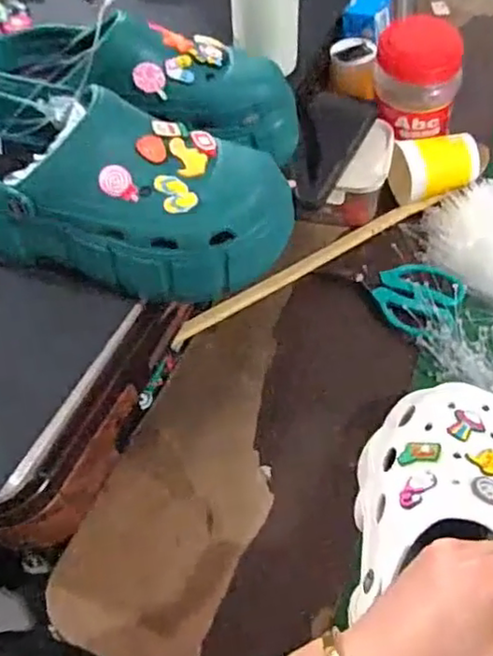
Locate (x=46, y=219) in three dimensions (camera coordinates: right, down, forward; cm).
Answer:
(-13.9, -7.6, 47.3)

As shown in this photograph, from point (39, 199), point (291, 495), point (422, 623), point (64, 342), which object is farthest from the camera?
point (64, 342)

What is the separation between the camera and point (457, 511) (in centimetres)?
40.3

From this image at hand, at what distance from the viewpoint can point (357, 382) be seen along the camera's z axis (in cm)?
56.5

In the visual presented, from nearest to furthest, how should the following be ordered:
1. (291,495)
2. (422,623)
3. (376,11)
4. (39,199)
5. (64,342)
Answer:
(422,623) → (39,199) → (291,495) → (64,342) → (376,11)

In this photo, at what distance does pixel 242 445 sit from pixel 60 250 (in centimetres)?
21.5

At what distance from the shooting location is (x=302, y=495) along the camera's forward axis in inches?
20.36

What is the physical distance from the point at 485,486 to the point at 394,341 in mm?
200

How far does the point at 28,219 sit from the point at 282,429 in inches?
10.20

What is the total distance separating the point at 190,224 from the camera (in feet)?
1.51

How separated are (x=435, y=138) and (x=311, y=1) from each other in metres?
0.34

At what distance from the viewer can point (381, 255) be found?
65.1cm

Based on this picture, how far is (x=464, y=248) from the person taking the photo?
0.60m

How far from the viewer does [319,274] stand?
2.131ft

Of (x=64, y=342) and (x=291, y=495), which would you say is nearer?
(x=291, y=495)

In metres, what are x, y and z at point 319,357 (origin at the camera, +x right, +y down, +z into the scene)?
(0.068, 0.028, 0.587)

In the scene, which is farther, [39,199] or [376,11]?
[376,11]

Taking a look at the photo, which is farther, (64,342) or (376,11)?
(376,11)

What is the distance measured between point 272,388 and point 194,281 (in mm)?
146

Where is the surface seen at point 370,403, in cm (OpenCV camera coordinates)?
(10.8, 6.6, 54.9)

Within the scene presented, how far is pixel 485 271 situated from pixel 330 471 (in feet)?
0.83

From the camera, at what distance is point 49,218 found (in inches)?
18.56

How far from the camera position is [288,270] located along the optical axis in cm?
65.7
